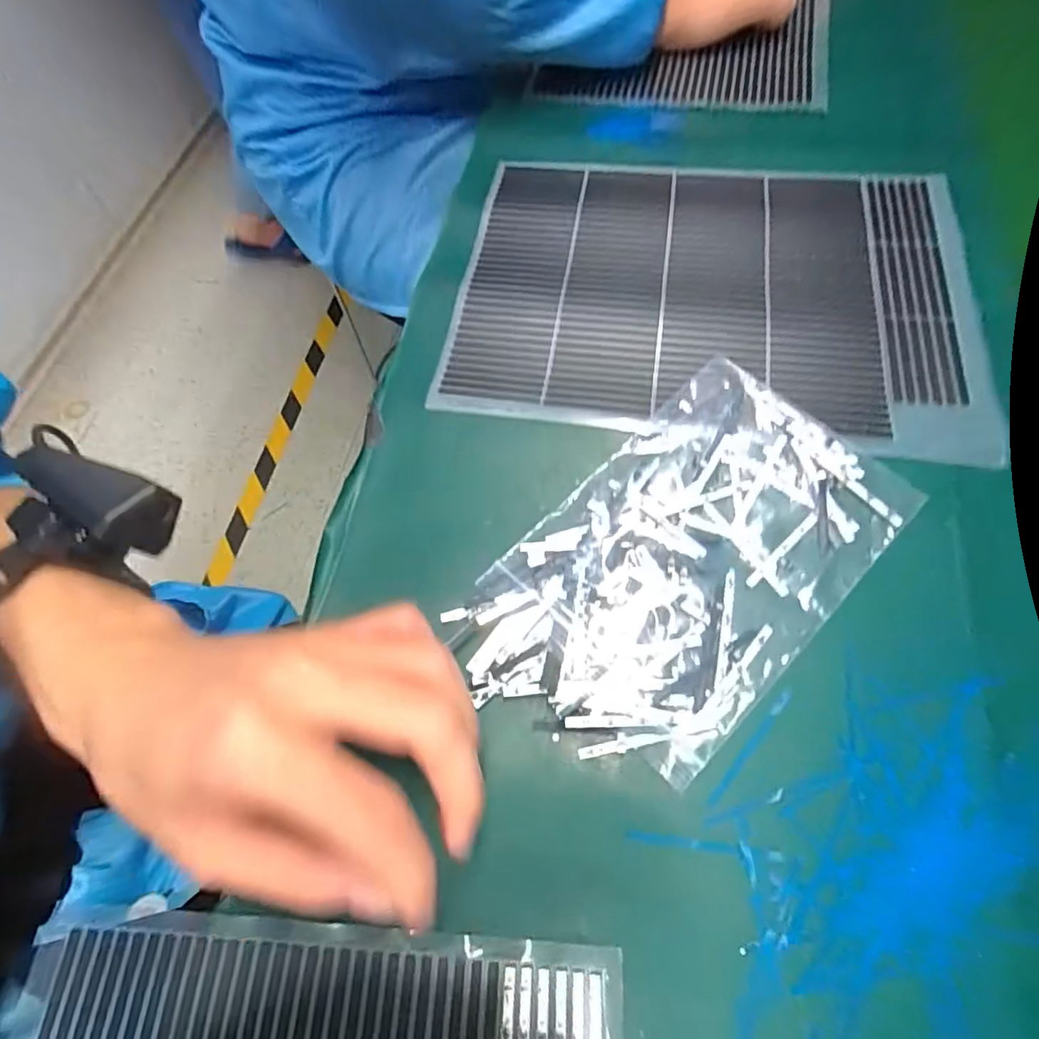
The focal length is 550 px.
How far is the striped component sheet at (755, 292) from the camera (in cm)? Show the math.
Edge pixels: (439, 357), (1007, 419)
Real span ≈ 35.8 cm
Apparent span = √((1007 − 439)² + (419 − 357)²) = 571 px
Distance = focal length × real span / apparent span = 550 × 35.8 / 571 = 34.5 cm
